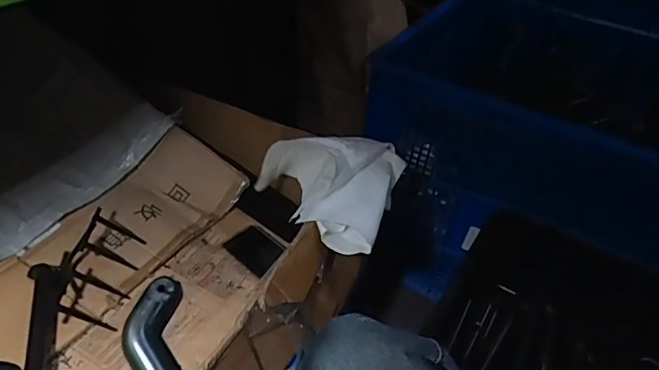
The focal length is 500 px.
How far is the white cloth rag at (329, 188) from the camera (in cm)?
77.5
